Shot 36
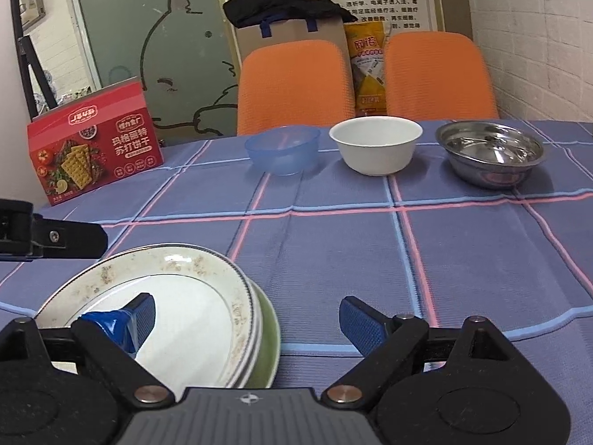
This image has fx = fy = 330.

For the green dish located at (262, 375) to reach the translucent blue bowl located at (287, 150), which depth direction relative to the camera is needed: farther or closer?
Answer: Farther
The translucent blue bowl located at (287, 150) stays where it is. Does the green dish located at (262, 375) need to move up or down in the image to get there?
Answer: Up
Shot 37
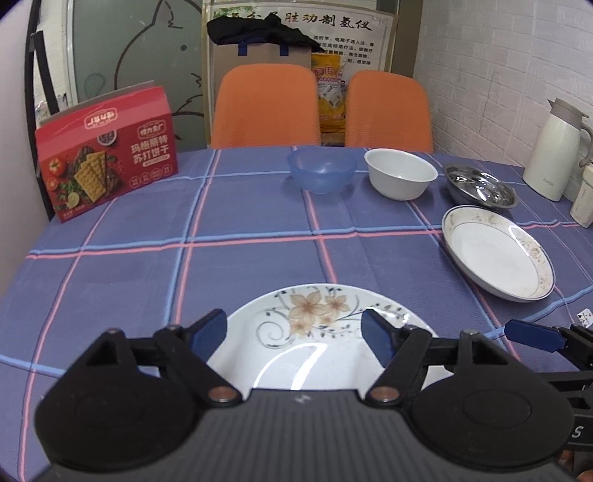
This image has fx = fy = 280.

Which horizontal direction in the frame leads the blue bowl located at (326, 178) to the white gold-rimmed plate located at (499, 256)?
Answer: Right
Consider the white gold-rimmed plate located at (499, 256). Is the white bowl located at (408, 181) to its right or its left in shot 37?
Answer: Left
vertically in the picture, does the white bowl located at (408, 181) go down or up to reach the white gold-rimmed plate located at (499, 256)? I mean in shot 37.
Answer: Down
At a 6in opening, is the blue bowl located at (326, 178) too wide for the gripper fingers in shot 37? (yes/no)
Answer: No
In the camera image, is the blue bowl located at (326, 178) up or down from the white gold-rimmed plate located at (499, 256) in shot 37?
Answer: Up
